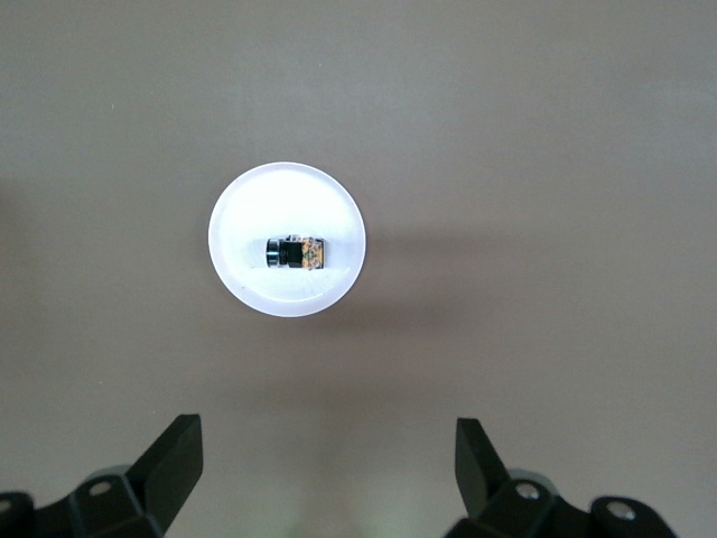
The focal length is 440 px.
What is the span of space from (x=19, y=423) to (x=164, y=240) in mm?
329

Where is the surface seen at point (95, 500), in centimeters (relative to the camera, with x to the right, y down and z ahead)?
(-6.3, 5.4, 10.1)

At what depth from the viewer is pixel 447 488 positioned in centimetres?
60.6

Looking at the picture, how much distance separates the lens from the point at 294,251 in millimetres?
498

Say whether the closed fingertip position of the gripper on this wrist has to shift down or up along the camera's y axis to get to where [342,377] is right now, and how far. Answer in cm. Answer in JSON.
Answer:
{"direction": "down", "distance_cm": 7.9}

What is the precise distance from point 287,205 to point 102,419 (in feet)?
1.263

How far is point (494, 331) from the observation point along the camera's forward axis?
1.825 ft

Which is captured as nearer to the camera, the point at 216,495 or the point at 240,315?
the point at 240,315

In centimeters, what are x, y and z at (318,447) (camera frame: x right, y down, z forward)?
(-5.8, 24.2, 59.0)

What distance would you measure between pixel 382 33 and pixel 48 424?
653 millimetres

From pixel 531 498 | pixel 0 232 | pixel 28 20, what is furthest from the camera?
pixel 0 232

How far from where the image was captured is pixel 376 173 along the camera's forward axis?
0.510 meters

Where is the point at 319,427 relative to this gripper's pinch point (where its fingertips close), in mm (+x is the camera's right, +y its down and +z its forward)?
(-45, 152, 419)

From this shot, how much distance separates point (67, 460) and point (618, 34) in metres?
0.874

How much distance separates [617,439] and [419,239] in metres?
0.399

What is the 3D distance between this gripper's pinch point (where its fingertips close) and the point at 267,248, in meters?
0.359

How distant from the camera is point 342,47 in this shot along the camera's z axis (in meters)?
0.478

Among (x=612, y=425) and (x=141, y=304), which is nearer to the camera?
(x=141, y=304)

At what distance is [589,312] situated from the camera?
552mm

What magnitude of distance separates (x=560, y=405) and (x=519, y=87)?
1.343 ft

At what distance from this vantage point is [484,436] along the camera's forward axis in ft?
0.436

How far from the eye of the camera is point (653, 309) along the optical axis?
0.553m

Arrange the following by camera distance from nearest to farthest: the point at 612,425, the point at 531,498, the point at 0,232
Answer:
the point at 531,498 < the point at 0,232 < the point at 612,425

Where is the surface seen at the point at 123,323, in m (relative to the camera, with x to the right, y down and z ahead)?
(-0.301, 0.067, 0.547)

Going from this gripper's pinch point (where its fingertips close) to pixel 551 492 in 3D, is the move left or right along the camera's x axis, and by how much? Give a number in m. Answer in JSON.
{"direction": "right", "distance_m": 0.057}

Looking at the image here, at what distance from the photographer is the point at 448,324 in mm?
553
